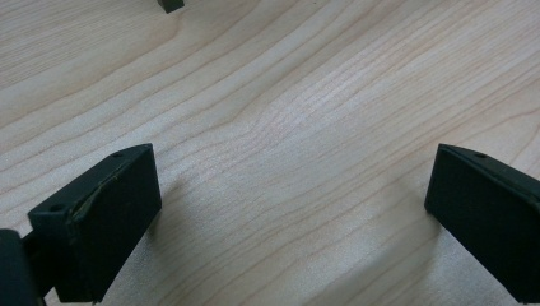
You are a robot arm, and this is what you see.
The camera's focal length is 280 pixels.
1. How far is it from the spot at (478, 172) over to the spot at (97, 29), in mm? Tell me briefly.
The 3D distance between the spot at (478, 172) and the spot at (97, 29) comes to 213 millimetres.
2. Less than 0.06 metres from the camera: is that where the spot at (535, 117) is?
No
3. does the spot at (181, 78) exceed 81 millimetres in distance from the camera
Yes
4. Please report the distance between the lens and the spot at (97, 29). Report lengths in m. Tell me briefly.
The camera is separated from the spot at (97, 29) by 0.176 metres.
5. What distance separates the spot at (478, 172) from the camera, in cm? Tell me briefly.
From the lens, the spot at (478, 172) is about 7.4 centimetres away.
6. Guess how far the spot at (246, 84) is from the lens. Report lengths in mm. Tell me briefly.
From where the picture was taken, the spot at (246, 84) is about 156 millimetres away.
